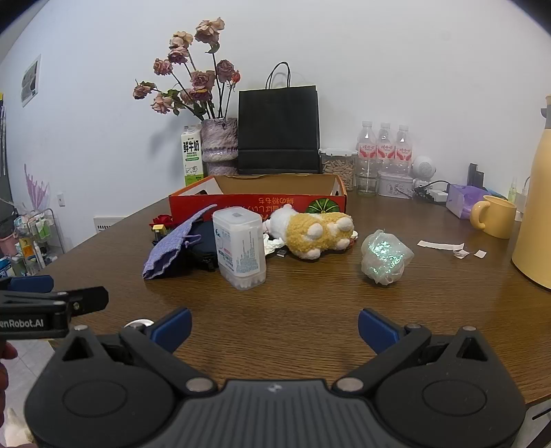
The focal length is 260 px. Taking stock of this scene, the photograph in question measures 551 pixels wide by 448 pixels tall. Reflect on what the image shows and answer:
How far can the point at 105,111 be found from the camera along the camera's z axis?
93.5 cm

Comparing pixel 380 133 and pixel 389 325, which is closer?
pixel 389 325

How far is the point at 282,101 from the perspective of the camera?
68.9 cm

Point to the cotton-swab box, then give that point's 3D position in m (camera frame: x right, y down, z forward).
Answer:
(240, 248), at (-0.039, 0.000, 0.277)

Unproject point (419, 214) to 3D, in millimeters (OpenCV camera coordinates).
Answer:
(349, -84, 548)

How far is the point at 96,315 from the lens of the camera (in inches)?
9.77

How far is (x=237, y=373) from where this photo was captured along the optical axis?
190mm

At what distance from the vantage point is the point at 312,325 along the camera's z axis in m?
0.241

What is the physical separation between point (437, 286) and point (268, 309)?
0.218 meters

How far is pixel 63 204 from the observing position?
1.256 m

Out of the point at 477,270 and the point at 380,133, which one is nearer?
the point at 477,270

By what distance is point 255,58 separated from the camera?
72.5cm

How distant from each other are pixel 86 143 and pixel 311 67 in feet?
3.945

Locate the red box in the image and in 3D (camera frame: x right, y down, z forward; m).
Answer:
(258, 202), at (-0.029, -0.080, 0.431)

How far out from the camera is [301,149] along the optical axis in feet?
2.404

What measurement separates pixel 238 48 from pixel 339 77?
1.263ft

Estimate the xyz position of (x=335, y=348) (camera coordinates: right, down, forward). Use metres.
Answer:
(0.052, 0.088, 0.211)

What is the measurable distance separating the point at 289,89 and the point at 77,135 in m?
1.235

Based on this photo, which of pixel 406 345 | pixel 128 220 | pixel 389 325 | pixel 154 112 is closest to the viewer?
pixel 406 345
